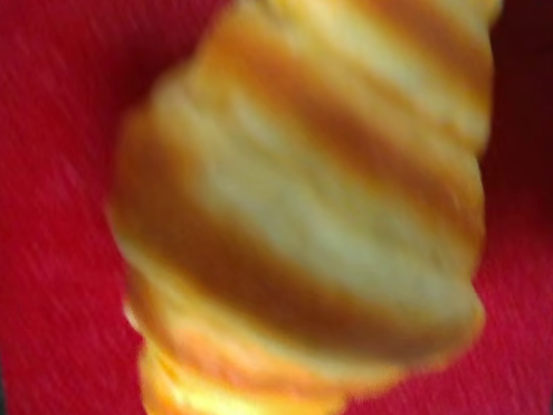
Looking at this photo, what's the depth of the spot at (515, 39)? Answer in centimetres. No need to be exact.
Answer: Somewhere near 15 cm.
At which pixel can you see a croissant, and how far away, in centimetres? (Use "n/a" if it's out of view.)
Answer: (312, 216), 12 cm
